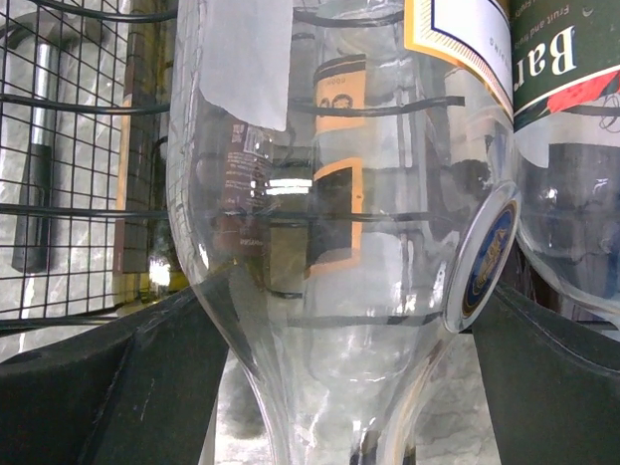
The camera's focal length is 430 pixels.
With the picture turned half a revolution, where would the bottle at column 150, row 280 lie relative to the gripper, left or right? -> right
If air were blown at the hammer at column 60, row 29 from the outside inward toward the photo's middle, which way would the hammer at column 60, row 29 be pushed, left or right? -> right
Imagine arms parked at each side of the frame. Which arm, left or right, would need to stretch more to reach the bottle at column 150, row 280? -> right
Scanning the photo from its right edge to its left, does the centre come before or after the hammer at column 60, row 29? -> before
